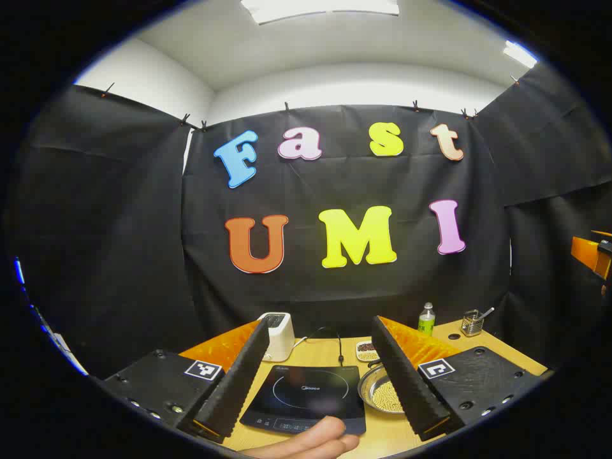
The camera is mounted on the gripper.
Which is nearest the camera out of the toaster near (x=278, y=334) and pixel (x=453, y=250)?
the toaster near (x=278, y=334)
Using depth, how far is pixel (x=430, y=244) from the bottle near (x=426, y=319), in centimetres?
about 42.5 centimetres
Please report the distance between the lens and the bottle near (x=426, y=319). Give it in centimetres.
about 55.6 centimetres
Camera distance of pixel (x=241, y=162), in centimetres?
about 100.7 centimetres
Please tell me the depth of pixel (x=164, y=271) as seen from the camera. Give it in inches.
about 30.8 inches
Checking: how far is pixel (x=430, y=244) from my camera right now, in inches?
about 32.6 inches
